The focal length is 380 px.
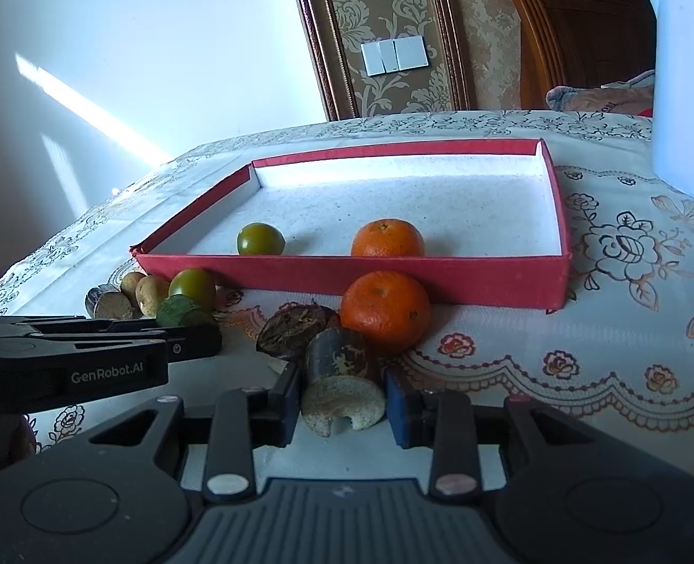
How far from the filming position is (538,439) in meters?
0.065

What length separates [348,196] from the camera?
14.15 inches

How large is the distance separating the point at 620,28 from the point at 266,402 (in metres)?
1.631

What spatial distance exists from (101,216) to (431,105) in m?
0.873

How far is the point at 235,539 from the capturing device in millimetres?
44

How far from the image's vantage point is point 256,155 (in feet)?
1.960

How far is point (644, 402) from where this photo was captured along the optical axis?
0.126 meters

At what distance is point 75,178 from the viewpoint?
89.7 centimetres

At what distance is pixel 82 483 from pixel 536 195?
1.076 ft

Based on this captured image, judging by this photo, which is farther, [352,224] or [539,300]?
[352,224]

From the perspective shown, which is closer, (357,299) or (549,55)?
(357,299)

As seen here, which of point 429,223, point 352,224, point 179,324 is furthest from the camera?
point 352,224

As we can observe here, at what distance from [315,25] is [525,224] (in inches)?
32.73

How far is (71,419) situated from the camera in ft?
0.623

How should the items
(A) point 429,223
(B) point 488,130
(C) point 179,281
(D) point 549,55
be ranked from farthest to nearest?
(D) point 549,55, (B) point 488,130, (A) point 429,223, (C) point 179,281

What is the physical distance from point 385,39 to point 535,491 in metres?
1.057

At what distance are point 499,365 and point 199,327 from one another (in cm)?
15.8

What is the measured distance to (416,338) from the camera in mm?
185

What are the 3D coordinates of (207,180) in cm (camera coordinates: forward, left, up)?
(55.1, 21.2, 15.4)

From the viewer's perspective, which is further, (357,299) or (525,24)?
(525,24)

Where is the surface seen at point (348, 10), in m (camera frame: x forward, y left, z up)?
(0.809, -0.006, 0.686)

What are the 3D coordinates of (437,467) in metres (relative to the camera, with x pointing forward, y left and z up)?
(0.062, -0.016, -0.033)

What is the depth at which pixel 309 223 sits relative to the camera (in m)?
0.336
